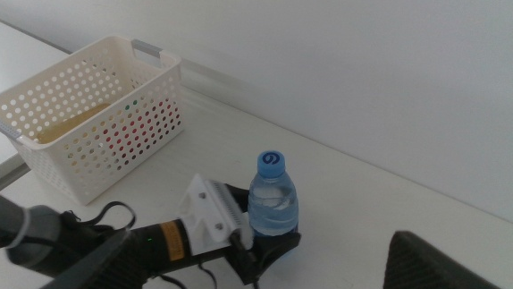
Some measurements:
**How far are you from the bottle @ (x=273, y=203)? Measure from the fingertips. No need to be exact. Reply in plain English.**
Measured from the fingertips, the bottle @ (x=273, y=203) is 35 cm away.

